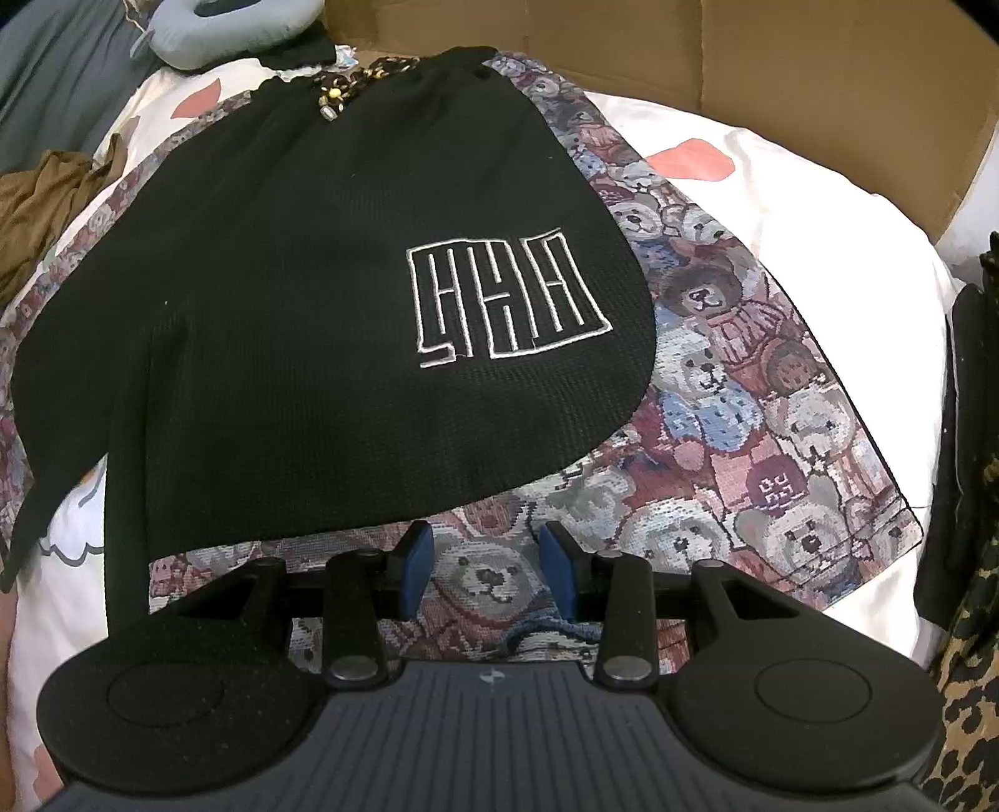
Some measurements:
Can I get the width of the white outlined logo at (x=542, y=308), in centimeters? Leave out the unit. 7.8
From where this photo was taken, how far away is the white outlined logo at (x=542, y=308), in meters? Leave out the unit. 0.197
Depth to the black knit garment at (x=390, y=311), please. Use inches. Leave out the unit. 8.0
